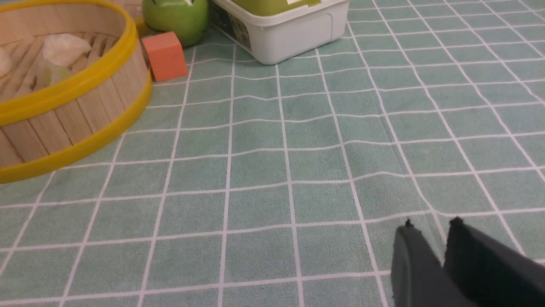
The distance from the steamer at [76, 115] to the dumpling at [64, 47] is 4.5 inches.
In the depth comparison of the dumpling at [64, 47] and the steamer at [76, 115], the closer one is the steamer.
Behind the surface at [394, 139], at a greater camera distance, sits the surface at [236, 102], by 2.0 inches.
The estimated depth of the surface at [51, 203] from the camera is 11.6 inches.
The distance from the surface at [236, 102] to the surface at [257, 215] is 5.6 inches.
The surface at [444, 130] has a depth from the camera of 13.0 inches.
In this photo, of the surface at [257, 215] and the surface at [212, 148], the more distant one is the surface at [212, 148].
